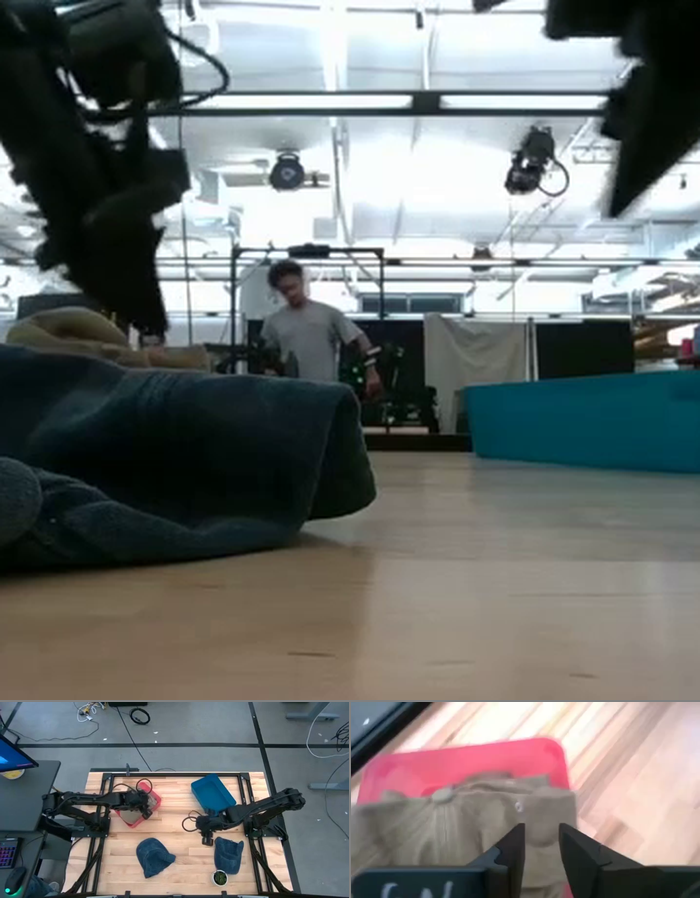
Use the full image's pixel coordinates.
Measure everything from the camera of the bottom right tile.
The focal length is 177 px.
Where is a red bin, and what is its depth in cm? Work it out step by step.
Location: (465, 756)
Endpoints: (362, 776), (566, 762)
Apparent size = √((566 - 362)² + (776 - 762)²) = 204 px
True size ≈ 27.4 cm
Distance = focal length · true size / apparent size = 177 · 27.4 / 204 = 23.8 cm
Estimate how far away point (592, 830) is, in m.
0.207
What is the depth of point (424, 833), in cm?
16.0
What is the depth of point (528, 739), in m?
0.242
